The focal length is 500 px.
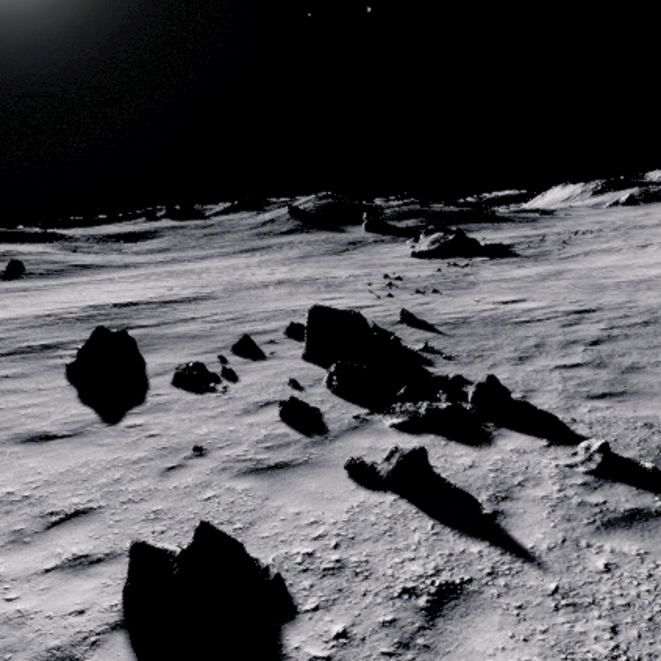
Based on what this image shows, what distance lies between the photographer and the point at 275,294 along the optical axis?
25.4 m

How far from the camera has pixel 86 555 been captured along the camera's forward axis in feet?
15.5

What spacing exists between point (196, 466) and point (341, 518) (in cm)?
246

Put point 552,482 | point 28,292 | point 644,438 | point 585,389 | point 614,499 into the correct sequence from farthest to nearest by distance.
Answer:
point 28,292 → point 585,389 → point 644,438 → point 552,482 → point 614,499

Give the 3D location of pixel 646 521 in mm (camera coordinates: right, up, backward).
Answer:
(3079, -1858, -4546)

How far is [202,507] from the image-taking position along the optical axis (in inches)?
216

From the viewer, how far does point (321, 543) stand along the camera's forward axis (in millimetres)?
4605

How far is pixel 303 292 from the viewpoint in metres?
25.2

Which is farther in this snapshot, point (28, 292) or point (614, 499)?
point (28, 292)

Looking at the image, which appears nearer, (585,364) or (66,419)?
(66,419)

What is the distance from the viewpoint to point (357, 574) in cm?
411

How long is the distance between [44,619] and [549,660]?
3776 mm

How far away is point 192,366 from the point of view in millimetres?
11246

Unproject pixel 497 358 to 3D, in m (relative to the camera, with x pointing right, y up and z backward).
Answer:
(3.83, -0.67, -11.18)

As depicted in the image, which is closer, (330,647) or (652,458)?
(330,647)

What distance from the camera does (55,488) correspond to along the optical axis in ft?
20.4

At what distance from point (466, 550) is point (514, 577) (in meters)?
0.50

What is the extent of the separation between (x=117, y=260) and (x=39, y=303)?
126 feet

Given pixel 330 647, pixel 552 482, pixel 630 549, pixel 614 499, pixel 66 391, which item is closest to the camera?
pixel 330 647

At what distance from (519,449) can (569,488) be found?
1.14 metres

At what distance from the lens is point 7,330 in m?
20.7

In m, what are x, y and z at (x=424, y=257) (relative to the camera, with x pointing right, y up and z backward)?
(8.13, 6.10, -43.19)

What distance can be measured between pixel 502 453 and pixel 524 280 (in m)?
18.9
